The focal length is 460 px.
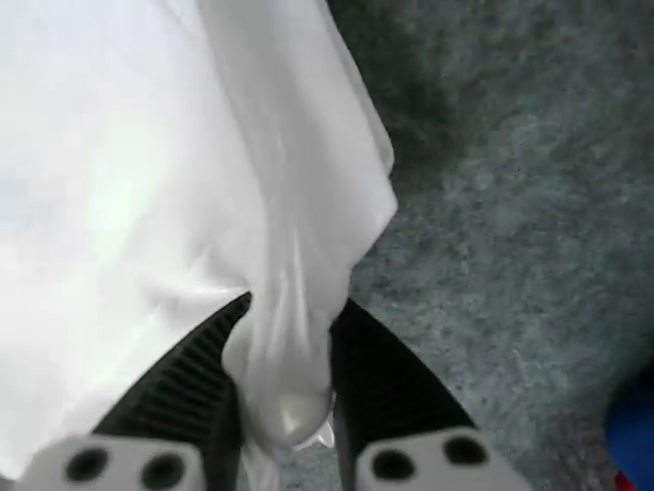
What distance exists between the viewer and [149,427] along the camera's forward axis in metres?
0.08

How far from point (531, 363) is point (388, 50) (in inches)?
4.74

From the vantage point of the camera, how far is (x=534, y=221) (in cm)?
13.1

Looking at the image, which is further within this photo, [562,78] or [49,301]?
[49,301]

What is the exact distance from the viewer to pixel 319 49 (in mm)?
104

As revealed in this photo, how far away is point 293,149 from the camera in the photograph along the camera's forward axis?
0.12m

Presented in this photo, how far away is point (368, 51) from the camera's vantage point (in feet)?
0.34

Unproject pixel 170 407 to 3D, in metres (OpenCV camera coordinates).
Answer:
(-0.028, 0.032, 0.087)

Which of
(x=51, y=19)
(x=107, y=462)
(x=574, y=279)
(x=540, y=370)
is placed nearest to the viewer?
(x=107, y=462)

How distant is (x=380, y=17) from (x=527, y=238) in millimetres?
75

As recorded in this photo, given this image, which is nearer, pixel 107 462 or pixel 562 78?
pixel 107 462

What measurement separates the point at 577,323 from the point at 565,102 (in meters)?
0.08

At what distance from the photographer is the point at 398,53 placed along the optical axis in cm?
10.5

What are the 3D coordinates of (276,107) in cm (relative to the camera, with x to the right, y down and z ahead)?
(-1.1, -3.1, 11.2)

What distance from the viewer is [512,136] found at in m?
0.12

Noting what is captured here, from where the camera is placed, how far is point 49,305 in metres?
0.14

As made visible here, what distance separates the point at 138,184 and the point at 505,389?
0.14 m
